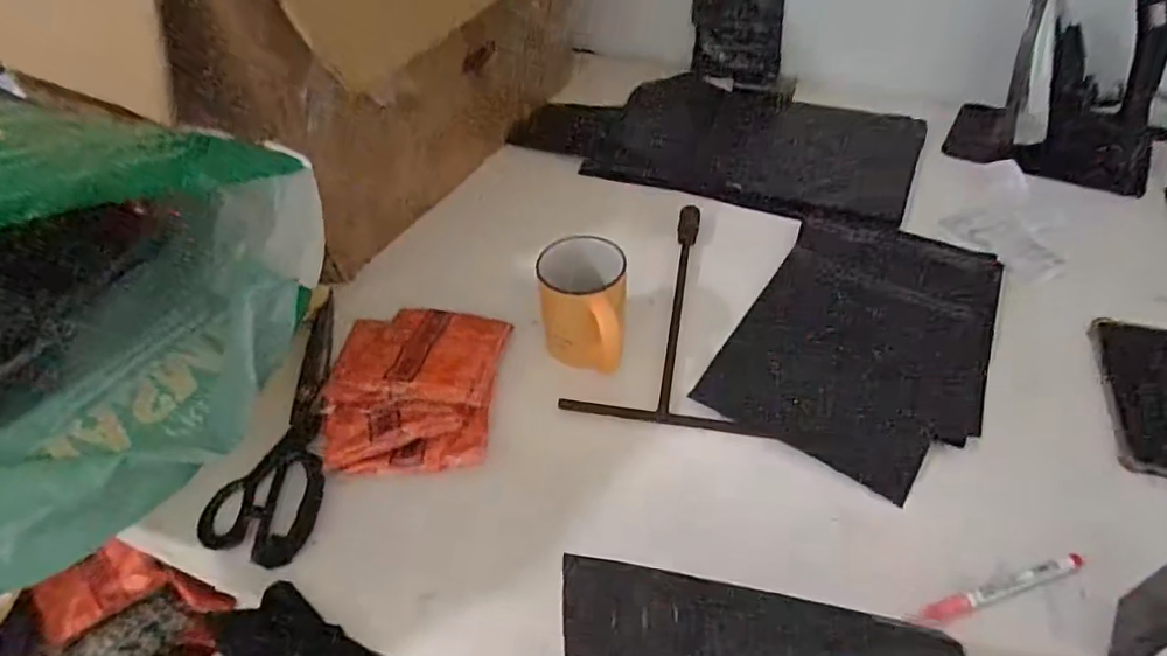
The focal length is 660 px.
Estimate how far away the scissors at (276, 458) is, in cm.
57.4
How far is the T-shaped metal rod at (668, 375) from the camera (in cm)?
66.2
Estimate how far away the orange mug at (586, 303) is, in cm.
58.6
